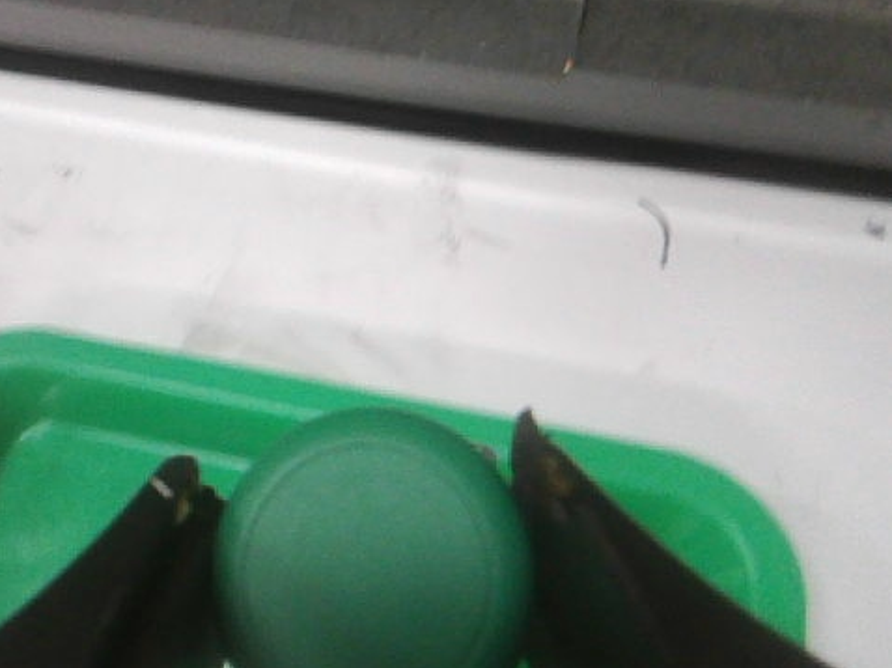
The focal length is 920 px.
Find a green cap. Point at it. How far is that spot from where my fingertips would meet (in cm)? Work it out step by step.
Where the fingertips would meet: pixel (368, 521), depth ≈ 11.7 cm
Green cap: pixel (377, 571), depth ≈ 9.0 cm
Forward = object depth - fingertip depth = 9.0 - 11.7 = -2.7 cm
Right of the fingertips ≈ 0.0 cm
Down from the fingertips ≈ -0.3 cm
Total distance = √(forward² + right² + down²) = √((-2.7)² + 0.0² + (-0.3)²) = 2.7 cm
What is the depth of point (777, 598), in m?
0.238
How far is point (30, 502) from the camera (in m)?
0.292
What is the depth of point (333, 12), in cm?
28.7
